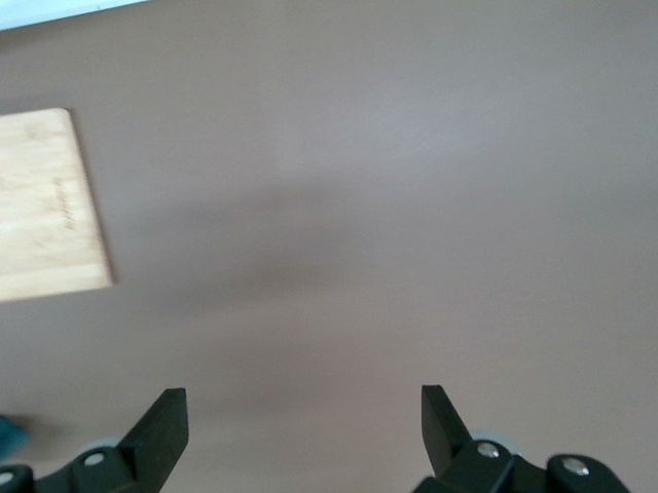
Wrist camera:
The distance from the camera to the spot at pixel (x=136, y=419) is 600 millimetres.
The distance from the camera to the board located at (x=42, y=205) is 526 millimetres.
The distance from the camera to the spot at pixel (x=384, y=182) is 519 millimetres.
The distance from the camera to the spot at pixel (x=224, y=216) is 535 millimetres.
The distance from the camera to the spot at pixel (x=379, y=235) is 533 millimetres.
The distance from the camera to the spot at pixel (x=421, y=301) is 549 millimetres.
The spot at pixel (x=234, y=67) is at a depth of 496 millimetres.
The estimated distance from the board located at (x=42, y=205) to the spot at pixel (x=379, y=235) is 452 millimetres.
